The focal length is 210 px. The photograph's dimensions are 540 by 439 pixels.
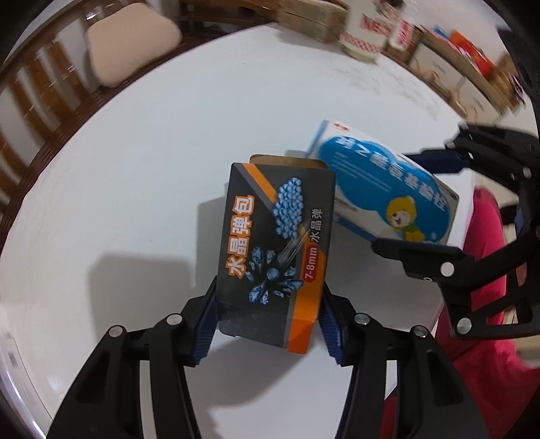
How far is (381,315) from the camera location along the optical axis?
0.135 m

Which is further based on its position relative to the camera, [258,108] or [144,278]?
[258,108]

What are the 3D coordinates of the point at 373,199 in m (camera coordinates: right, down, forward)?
(0.064, -0.017, 0.113)

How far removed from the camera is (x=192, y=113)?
0.617ft

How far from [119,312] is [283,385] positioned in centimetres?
14.0

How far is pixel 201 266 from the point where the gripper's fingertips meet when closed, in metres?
0.049

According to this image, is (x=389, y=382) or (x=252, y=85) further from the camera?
(x=252, y=85)

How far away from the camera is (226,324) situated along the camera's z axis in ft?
0.305

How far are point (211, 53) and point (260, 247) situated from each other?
333 mm

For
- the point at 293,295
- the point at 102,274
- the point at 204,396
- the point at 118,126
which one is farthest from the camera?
the point at 118,126

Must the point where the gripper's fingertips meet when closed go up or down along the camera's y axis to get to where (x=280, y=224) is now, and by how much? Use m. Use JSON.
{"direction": "up", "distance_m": 0.036}

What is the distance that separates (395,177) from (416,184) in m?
0.016

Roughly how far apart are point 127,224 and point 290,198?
0.145m

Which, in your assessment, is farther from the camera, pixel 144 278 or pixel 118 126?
pixel 118 126

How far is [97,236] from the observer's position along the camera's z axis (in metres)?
0.144

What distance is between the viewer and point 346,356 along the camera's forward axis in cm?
6.0

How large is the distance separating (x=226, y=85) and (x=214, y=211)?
0.165 metres

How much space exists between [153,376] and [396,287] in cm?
17.3

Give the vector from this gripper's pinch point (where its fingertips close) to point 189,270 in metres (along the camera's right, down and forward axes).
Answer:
(-0.057, -0.003, 0.010)

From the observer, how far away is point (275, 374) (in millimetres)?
121

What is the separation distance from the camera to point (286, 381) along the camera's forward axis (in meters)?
0.119

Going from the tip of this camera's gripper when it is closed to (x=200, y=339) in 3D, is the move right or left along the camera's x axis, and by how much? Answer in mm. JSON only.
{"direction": "left", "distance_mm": 26}

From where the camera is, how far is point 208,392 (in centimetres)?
11.2

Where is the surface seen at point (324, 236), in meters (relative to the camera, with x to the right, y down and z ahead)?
(0.023, 0.004, 0.084)

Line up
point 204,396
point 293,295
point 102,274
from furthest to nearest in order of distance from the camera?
point 102,274, point 204,396, point 293,295

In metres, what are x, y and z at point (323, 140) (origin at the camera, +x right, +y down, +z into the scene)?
(0.036, -0.055, 0.121)

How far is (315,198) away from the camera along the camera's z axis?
85mm
